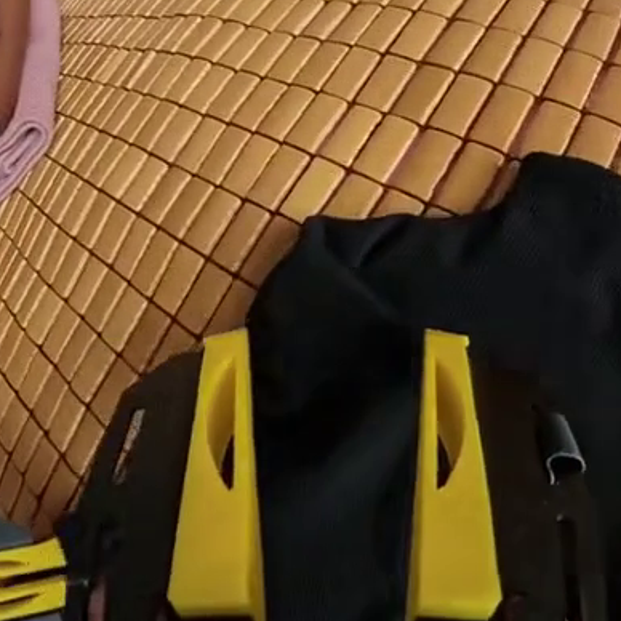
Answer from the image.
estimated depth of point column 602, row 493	13.5 cm
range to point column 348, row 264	19.1 cm
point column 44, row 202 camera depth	31.3 cm
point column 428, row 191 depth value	19.6 cm
